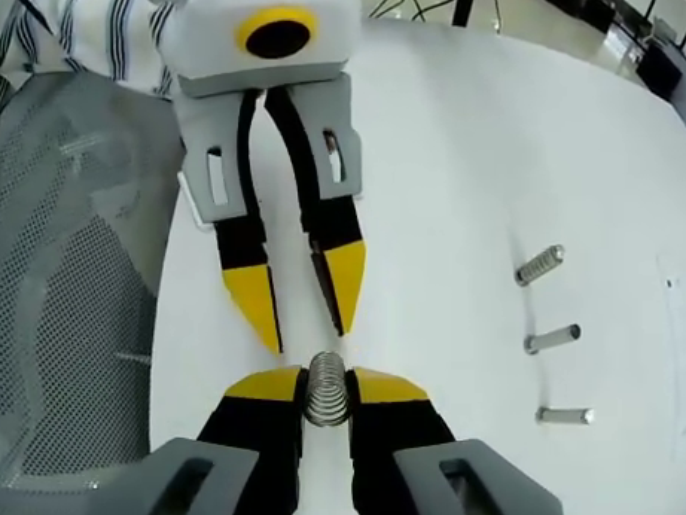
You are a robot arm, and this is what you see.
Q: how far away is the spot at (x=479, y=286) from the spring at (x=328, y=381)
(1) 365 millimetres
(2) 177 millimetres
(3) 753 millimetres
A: (2)
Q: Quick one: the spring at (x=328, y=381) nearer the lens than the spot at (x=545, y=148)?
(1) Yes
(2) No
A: (1)
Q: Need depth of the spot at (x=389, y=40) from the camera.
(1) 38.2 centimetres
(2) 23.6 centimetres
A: (1)
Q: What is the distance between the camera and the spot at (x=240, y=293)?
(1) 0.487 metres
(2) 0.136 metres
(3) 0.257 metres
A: (2)
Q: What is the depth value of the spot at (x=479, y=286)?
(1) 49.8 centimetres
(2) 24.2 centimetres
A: (2)
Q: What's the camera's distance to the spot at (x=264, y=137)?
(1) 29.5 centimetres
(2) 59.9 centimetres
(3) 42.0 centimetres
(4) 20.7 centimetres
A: (1)
